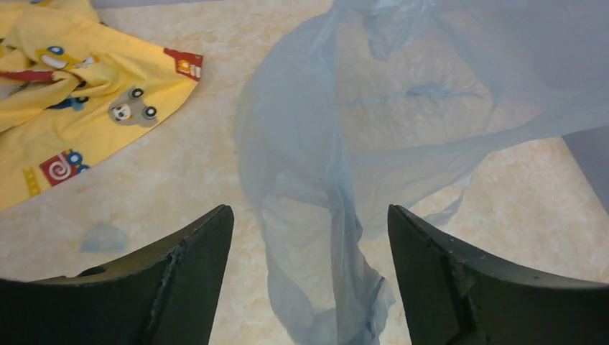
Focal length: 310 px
**Question:** Is it more than 400 mm from the camera to the point at x=594, y=143? Yes or no?
**Answer:** Yes

**Question:** Is it more than 800 mm from the camera to the point at x=536, y=156? Yes or no?
**Answer:** No

**Question:** Is it more than 200 mm from the camera to the point at x=146, y=102? Yes or no?
**Answer:** Yes

